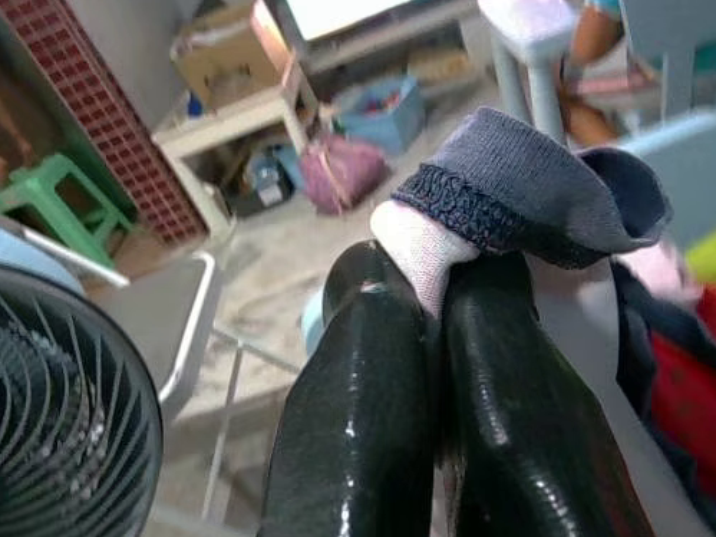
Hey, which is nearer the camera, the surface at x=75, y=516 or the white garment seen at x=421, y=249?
white garment seen at x=421, y=249
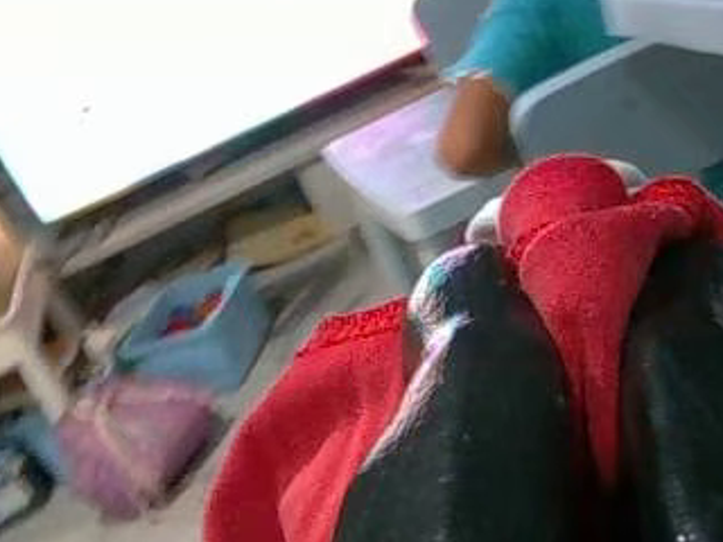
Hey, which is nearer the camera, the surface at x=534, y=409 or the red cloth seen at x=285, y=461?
surface at x=534, y=409
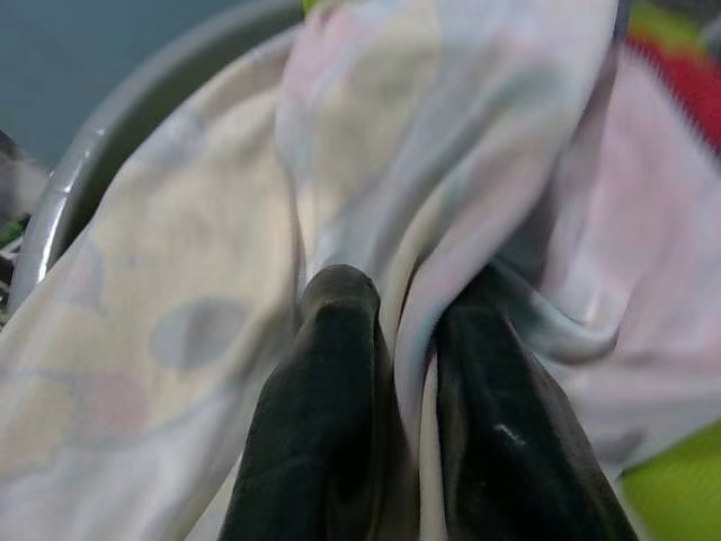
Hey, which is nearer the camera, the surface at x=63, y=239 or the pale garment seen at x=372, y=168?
pale garment seen at x=372, y=168
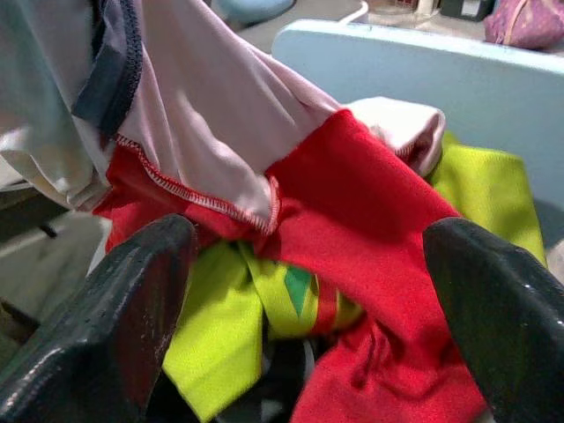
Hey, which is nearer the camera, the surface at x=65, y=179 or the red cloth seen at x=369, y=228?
surface at x=65, y=179
